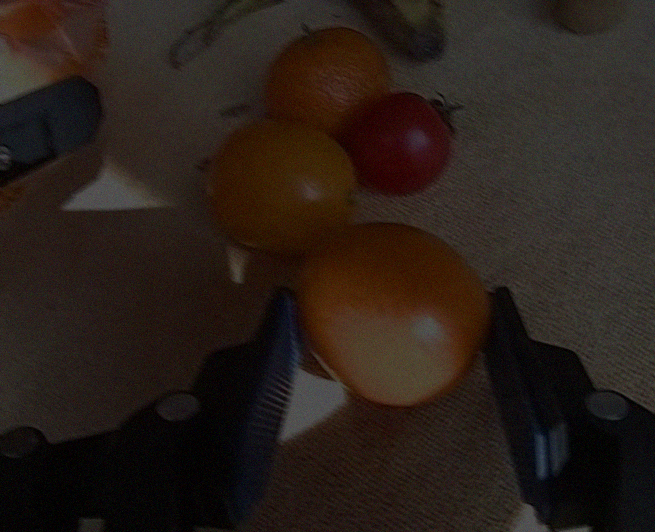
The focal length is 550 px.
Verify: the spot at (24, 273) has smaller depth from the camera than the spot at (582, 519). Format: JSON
{"value": false}

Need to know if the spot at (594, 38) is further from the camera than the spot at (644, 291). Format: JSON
{"value": true}

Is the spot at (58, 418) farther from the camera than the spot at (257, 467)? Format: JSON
{"value": true}

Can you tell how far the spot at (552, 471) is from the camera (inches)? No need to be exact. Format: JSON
{"value_in": 3}

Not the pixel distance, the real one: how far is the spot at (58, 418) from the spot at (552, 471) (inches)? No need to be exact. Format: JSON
{"value_in": 6}

